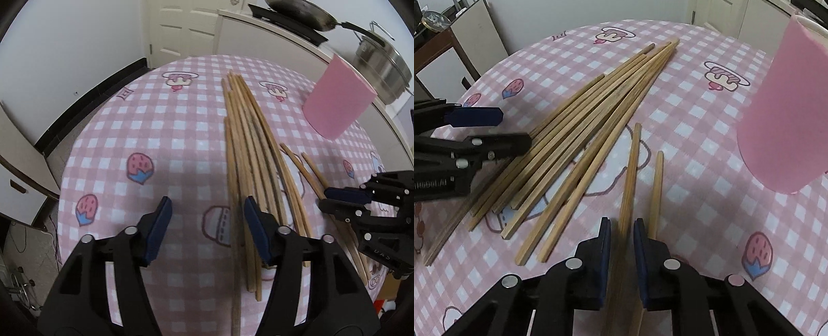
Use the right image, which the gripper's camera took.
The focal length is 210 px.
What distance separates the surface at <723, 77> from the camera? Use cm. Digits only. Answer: 18.5
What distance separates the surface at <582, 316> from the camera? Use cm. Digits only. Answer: 10.2
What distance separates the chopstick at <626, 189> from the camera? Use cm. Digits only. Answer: 13.6
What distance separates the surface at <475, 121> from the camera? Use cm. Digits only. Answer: 15.7
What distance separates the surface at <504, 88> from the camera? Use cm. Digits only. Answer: 20.3
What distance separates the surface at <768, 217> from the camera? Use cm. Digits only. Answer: 12.0
